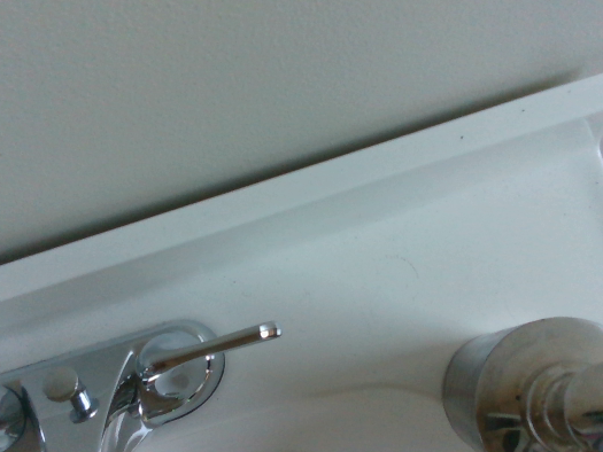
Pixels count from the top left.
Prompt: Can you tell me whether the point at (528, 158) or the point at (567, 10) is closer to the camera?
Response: the point at (567, 10)

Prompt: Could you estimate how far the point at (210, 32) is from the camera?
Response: 0.264 metres

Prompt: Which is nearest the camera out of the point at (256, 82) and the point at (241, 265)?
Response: the point at (256, 82)

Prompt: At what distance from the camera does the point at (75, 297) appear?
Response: 0.400 metres

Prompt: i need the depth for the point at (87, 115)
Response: 0.294 metres

